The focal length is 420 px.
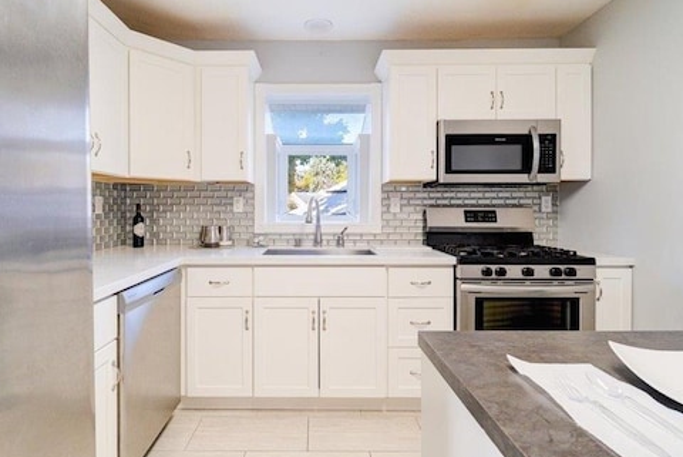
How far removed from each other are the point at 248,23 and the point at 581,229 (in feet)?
8.55

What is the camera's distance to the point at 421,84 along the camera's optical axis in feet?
8.90

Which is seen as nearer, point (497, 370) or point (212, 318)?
point (497, 370)

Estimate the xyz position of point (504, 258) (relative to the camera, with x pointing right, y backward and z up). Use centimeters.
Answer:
(93, -245, -17)

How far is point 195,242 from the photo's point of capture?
2987 millimetres

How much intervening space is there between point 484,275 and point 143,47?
93.6 inches

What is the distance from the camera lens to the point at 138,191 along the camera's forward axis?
9.68 feet

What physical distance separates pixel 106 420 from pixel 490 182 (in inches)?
96.8

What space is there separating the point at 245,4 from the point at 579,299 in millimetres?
2588

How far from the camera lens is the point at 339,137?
315 centimetres

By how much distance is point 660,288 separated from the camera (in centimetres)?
222

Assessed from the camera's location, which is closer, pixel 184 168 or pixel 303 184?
pixel 184 168

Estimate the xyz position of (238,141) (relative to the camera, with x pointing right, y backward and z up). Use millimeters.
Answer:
(-680, -2662, 571)

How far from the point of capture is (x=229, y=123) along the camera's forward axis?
2.65 meters

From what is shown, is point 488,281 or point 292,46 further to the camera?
point 292,46

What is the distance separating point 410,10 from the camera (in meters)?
2.55

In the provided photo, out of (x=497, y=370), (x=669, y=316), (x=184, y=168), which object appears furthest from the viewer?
(x=184, y=168)

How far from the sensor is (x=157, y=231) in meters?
2.97

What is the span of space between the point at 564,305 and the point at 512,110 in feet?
4.10

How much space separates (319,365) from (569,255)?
1.58m

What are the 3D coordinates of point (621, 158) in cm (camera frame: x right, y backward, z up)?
(162, -250, 41)

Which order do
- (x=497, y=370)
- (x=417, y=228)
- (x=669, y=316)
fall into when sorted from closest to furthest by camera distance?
(x=497, y=370), (x=669, y=316), (x=417, y=228)

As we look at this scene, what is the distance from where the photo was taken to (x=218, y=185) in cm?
298
